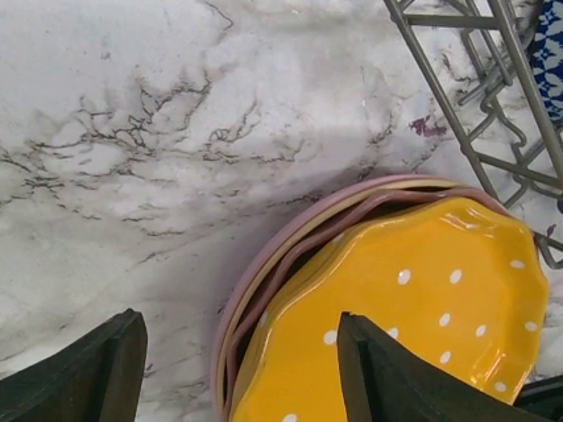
If the centre marker had to be moved to sit on the orange white-dotted scalloped plate at pixel <446, 273>, should the marker go right or left?
Right.
Which half of the picture would contain the part of the orange white-dotted scalloped plate at pixel <446, 273>, right or left, after a flip that keeps the top and bottom edges where they are?
Left.
